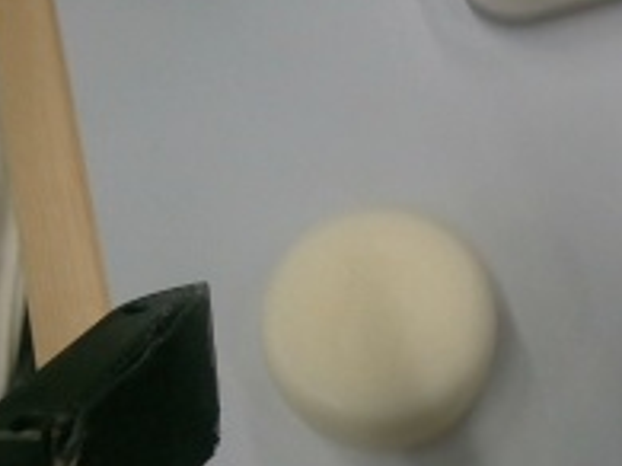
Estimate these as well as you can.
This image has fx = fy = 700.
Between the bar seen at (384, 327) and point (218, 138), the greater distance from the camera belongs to point (218, 138).
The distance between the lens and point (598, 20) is 25.7 cm.
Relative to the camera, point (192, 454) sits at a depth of 7.6 cm.
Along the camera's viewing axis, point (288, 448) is 20.4 cm out.
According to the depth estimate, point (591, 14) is 25.8 cm from the camera.
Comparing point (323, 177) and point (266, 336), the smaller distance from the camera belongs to point (266, 336).
